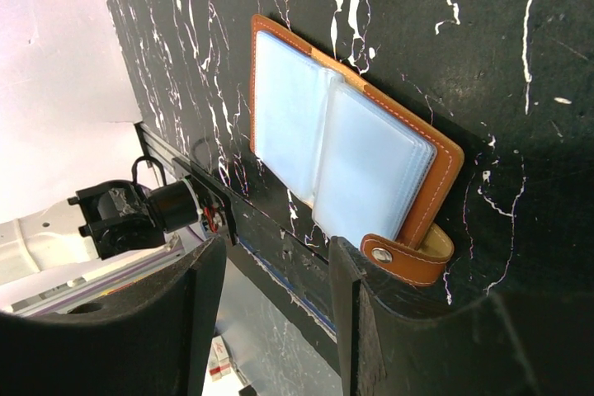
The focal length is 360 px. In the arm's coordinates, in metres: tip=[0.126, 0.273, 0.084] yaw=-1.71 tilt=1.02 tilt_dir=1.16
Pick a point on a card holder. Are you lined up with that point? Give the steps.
Card holder: at (361, 160)
Spot straight below the gripper: (374, 199)
Offset right in the image ≈ -0.012 m
Offset up in the image ≈ 0.015 m
Image right, in the arm's axes = (cos(yaw), sin(yaw)) = (cos(-1.71), sin(-1.71)) = (-0.139, -0.990)
Image up, in the arm's axes = (-sin(yaw), cos(yaw)) = (0.990, -0.139)
Move = offset right * image right + offset up * image up = -0.012 * (-0.139, -0.990) + 0.015 * (0.990, -0.139) = (0.017, 0.010) m
Goal = tip + move = (0.126, 0.273) + (0.017, 0.010) = (0.143, 0.283) m
Distance to move = sqrt(0.017^2 + 0.010^2) = 0.01972 m
Lined up (within 0.02 m)? 0.01972 < 0.02, so yes
